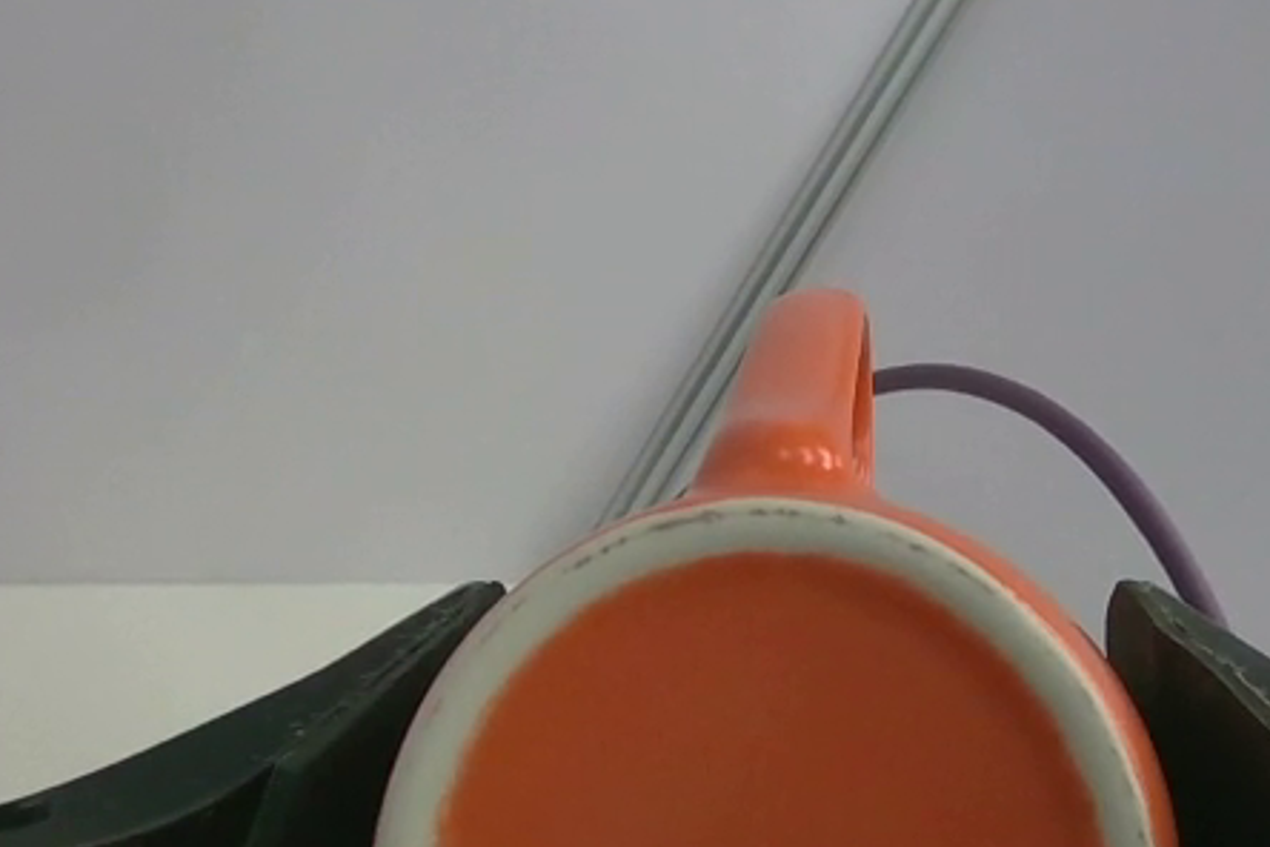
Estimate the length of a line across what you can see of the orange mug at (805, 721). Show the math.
True size ≈ 5.3 cm
Edge pixels: (416, 721), (1136, 721)
Size in the image = 1136 - 416 = 720 px
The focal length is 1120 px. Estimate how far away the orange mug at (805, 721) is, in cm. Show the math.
Depth = focal length × true size / size in the image = 1120 × 5.3 / 720 = 8.2 cm
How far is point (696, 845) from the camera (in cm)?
8.0
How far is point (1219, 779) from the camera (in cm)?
10.2
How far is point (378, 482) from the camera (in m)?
0.771
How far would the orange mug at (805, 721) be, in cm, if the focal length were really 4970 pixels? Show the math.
Depth = focal length × true size / size in the image = 4970 × 5.3 / 720 = 36.6 cm
